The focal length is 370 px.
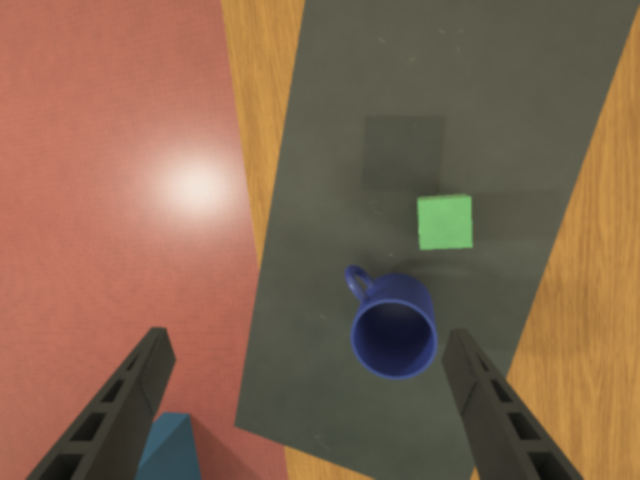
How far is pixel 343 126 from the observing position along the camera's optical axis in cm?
41.4

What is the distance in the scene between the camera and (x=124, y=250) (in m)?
1.56

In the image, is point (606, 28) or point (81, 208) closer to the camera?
point (606, 28)

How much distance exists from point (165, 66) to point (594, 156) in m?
1.43

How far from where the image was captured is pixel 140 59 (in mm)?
1387

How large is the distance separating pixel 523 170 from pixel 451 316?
0.17 metres

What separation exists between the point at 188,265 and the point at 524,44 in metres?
1.39

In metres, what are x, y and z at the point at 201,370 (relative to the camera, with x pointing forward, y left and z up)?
(1.578, 0.506, -0.559)

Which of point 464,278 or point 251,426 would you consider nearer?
point 464,278

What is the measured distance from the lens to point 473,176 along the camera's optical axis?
391 mm

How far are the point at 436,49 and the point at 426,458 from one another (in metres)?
0.48

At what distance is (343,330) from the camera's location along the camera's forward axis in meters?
0.46

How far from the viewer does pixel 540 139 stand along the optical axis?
0.37m

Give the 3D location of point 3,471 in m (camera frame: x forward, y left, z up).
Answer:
(2.026, 1.742, -1.274)

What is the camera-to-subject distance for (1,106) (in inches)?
62.31

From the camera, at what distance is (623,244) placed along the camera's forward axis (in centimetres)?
36.9

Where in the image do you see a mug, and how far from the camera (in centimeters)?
[393,326], 43.8 centimeters

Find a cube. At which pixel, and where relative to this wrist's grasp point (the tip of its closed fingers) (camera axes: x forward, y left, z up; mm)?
(445,221), offset (236, -126, 52)

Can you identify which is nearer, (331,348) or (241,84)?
(241,84)
